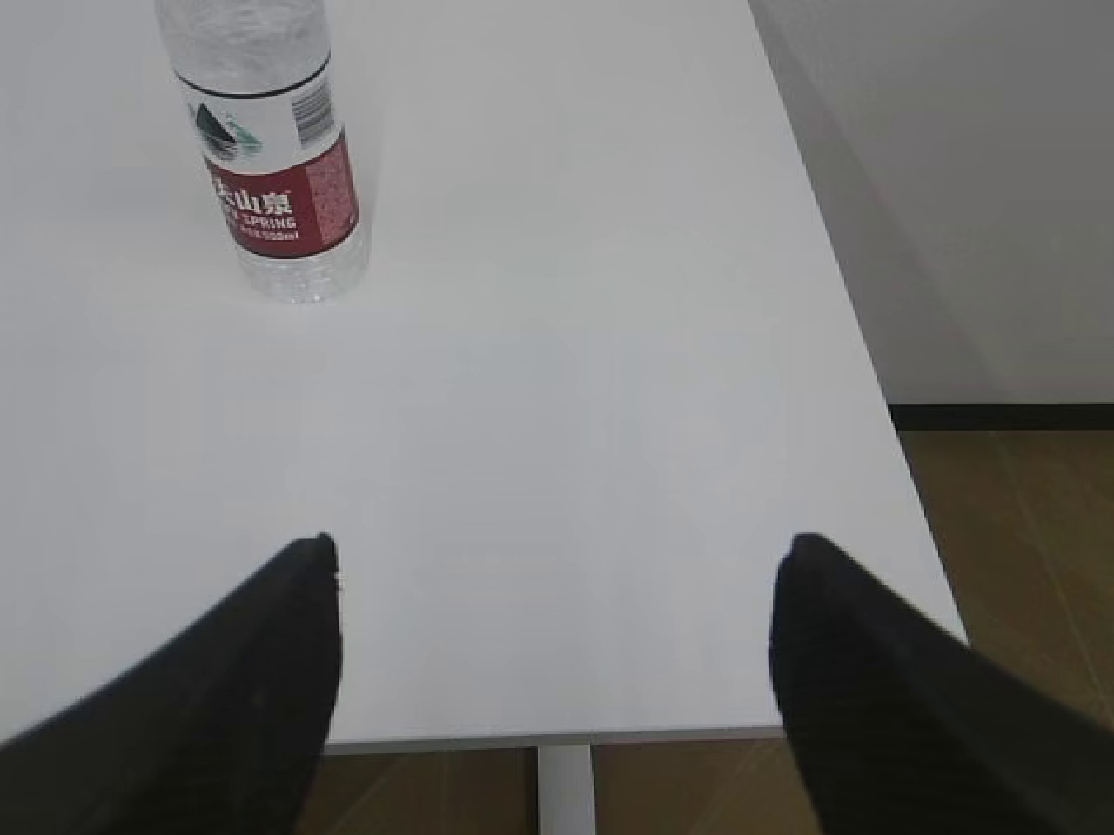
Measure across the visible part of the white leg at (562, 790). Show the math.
True size ≈ 6.0 cm
Opposite edges: (539, 792), (593, 789)
Size in the image = √((593 - 539)² + (792 - 789)²) = 54 px
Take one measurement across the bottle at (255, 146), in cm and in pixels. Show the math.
True size ≈ 6.0 cm
Opposite edges: (204, 157), (342, 130)
Size in the image = √((342 - 204)² + (157 - 130)²) = 141 px
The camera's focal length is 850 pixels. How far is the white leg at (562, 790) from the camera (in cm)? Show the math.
Distance = focal length × true size / size in the image = 850 × 6.0 / 54 = 94.4 cm
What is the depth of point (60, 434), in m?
0.384
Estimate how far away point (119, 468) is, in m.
0.376
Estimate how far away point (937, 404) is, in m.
1.252
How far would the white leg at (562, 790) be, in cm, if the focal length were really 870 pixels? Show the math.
Distance = focal length × true size / size in the image = 870 × 6.0 / 54 = 96.7 cm
